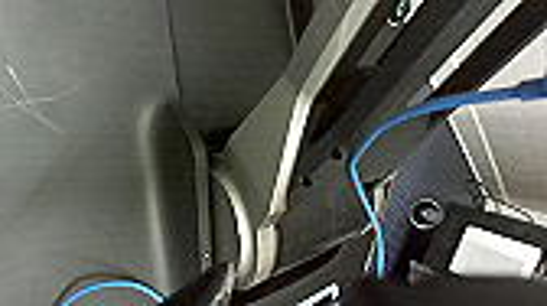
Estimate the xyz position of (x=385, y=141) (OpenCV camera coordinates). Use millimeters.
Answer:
(87, -15, 219)

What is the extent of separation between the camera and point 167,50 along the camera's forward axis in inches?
10.59

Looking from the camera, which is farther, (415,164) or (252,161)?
(415,164)

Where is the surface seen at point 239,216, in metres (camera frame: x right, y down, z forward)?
(-0.024, 0.044, 0.233)

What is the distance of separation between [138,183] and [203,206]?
6.1 centimetres

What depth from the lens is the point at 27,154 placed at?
0.699 ft

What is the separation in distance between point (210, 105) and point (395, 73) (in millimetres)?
221

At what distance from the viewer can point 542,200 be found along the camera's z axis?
5.191 feet

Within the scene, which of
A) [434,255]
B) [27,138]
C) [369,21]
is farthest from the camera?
[434,255]

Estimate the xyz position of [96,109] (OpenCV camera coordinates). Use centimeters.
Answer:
(-14.2, -4.3, 23.7)

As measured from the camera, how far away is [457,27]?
130 millimetres

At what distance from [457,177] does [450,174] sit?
92 mm

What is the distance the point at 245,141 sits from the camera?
0.228 m

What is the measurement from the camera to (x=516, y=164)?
1438 millimetres

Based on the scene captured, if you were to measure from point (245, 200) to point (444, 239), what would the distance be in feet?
3.761

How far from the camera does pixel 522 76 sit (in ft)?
3.282

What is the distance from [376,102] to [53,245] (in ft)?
0.835

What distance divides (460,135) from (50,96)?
65.43 inches

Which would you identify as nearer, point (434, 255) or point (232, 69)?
point (232, 69)

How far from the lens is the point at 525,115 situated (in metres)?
1.154

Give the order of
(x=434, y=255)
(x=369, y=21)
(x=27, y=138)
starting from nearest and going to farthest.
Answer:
(x=369, y=21) → (x=27, y=138) → (x=434, y=255)

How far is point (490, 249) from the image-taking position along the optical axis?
1018 mm

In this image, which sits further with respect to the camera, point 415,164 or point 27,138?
point 415,164
